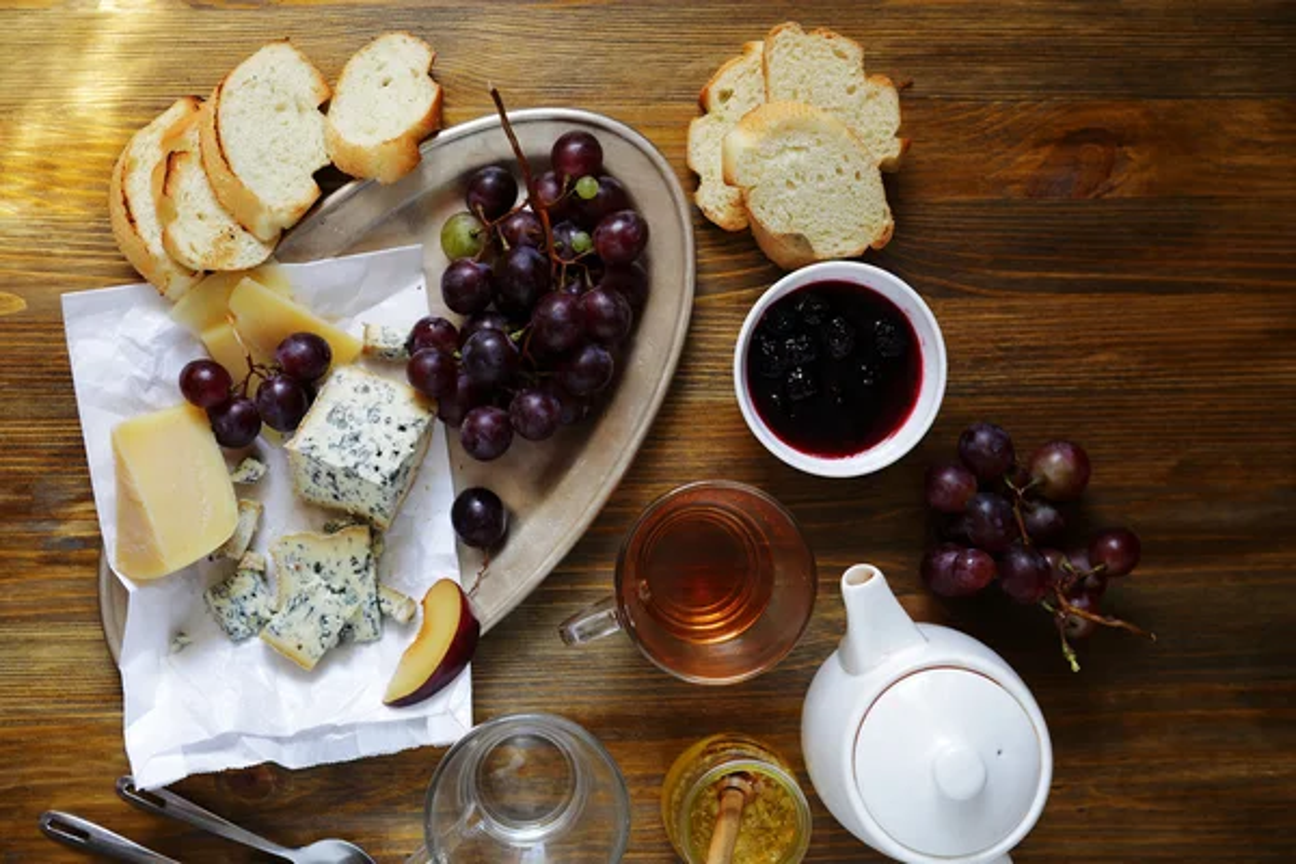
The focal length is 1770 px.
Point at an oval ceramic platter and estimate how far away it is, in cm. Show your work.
Pixel: (579, 450)
Edges: (484, 627), (549, 109)
Span in pixels = √((549 - 484)² + (627 - 109)²) = 522 px
Physical span ≈ 22.3 cm
Distance = focal length · physical span / span in pixels = 1770 · 22.3 / 522 = 75.6 cm
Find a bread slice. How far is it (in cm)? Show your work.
Pixel: (145, 206)
Edges: (150, 124), (163, 294)
Span in pixels = √((163 - 150)² + (294 - 124)²) = 170 px
Physical span ≈ 7.2 cm
Distance = focal length · physical span / span in pixels = 1770 · 7.2 / 170 = 75.0 cm
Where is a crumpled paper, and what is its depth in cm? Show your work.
Pixel: (171, 614)
Edges: (150, 286), (288, 765)
Span in pixels = √((288 - 150)² + (765 - 286)²) = 498 px
Physical span ≈ 21.1 cm
Distance = focal length · physical span / span in pixels = 1770 · 21.1 / 498 = 75.0 cm
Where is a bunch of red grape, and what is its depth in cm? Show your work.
Pixel: (532, 301)
Edges: (476, 456), (592, 137)
Span in pixels = √((592 - 476)² + (456 - 137)²) = 339 px
Physical span ≈ 14.2 cm
Distance = focal length · physical span / span in pixels = 1770 · 14.2 / 339 = 74.1 cm
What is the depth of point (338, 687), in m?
0.751
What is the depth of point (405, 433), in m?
0.738
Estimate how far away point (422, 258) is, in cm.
75.9
